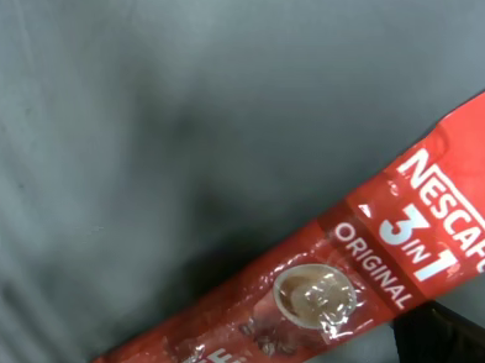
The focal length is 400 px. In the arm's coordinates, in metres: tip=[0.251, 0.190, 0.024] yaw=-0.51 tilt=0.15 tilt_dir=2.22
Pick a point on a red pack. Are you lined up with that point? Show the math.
Red pack: at (483, 195)
Going straight down, the gripper lands at: (196, 316)
Offset right in the image: about 0.053 m
Offset up in the image: about 0.036 m
Image right, in the arm's axes = (cos(yaw), sin(yaw)) = (cos(-0.51), sin(-0.51)) = (0.873, -0.488)
Image up, in the arm's axes = (-sin(yaw), cos(yaw)) = (0.488, 0.873)
Move = offset right * image right + offset up * image up = 0.053 * (0.873, -0.488) + 0.036 * (0.488, 0.873) = (0.064, 0.006) m
Target = tip + move = (0.251, 0.190) + (0.064, 0.006) = (0.315, 0.196) m
Length of the move = sqrt(0.064^2 + 0.006^2) = 0.064 m
Lined up (within 0.02 m)? 0.064 >= 0.02, so no
